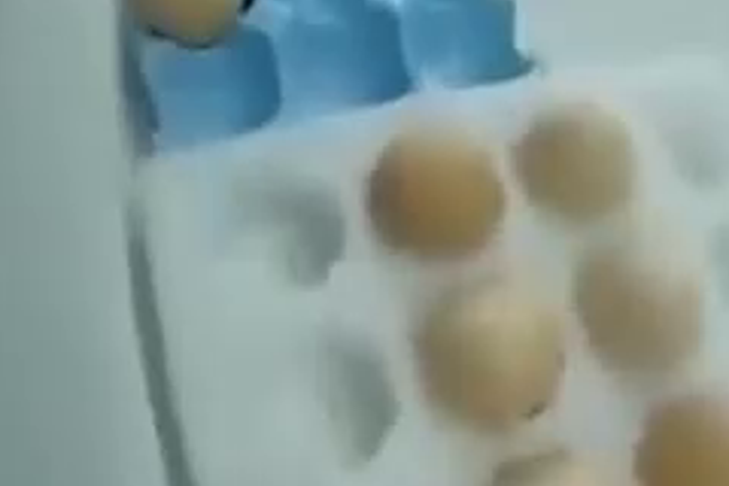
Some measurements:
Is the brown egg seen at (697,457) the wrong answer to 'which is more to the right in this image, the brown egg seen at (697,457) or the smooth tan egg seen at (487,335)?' no
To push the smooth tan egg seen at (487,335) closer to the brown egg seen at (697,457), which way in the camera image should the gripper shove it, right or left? right
